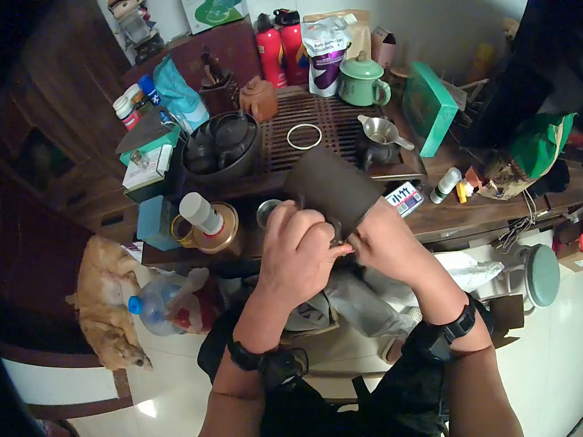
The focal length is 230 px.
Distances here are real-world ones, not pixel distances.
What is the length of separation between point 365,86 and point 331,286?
0.51 meters

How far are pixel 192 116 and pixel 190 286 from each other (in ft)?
1.38

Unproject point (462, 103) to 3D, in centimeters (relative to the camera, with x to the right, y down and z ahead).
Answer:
(47.3, -33.8, 43.9)

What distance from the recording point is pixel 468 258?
19.34 inches

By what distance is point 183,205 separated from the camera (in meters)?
0.32

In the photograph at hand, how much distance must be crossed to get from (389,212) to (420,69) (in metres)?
0.41

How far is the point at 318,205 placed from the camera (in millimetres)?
236

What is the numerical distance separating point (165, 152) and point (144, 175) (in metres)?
0.07

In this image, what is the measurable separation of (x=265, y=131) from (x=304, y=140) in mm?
90

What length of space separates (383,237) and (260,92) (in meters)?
0.39

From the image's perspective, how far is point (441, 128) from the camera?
359 mm

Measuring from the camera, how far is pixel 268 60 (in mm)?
484

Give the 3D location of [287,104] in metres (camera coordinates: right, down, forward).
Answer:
(-0.016, -0.273, 0.489)

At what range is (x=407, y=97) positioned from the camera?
452 mm

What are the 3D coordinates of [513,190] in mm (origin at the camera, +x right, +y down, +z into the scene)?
(484, -68, 309)

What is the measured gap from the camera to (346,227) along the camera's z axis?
234mm

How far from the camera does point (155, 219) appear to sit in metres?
0.41

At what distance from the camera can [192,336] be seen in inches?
24.73
